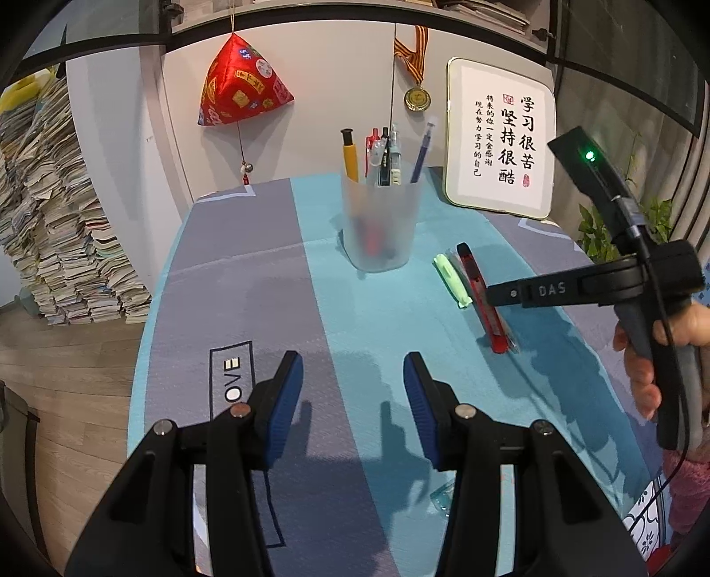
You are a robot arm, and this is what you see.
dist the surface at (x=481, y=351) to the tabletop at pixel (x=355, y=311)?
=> 4.5 inches.
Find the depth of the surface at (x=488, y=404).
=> 7.0 inches.
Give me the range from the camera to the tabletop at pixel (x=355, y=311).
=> 9.4 inches.
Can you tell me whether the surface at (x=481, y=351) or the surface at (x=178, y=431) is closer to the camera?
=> The surface at (x=178, y=431).
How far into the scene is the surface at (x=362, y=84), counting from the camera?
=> 19.2 inches.
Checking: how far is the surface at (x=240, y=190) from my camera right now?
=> 15.7 inches.
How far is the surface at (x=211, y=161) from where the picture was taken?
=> 21.1 inches.
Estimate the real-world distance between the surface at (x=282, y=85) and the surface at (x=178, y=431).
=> 23.0 inches.
